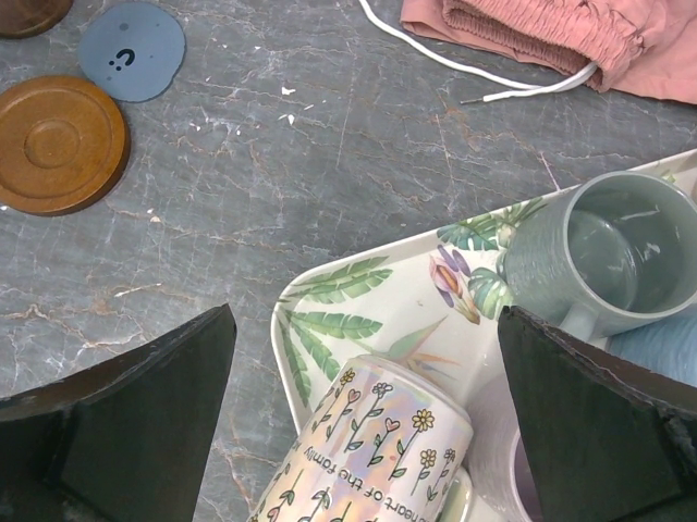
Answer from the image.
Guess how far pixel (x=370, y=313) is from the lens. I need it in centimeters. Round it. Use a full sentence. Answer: From where the picture was taken, pixel (x=370, y=313) is about 34 cm away.
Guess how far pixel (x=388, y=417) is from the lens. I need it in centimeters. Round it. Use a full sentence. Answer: From where the picture was taken, pixel (x=388, y=417) is about 24 cm away.
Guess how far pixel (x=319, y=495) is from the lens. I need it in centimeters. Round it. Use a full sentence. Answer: From where the picture was taken, pixel (x=319, y=495) is about 23 cm away.
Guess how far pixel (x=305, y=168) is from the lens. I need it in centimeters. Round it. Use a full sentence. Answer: From where the picture was taken, pixel (x=305, y=168) is about 37 cm away.
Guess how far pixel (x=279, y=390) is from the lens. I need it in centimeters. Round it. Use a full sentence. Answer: From where the picture was taken, pixel (x=279, y=390) is about 33 cm away.
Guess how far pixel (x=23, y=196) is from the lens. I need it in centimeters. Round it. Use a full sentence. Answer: From where the picture was taken, pixel (x=23, y=196) is about 35 cm away.
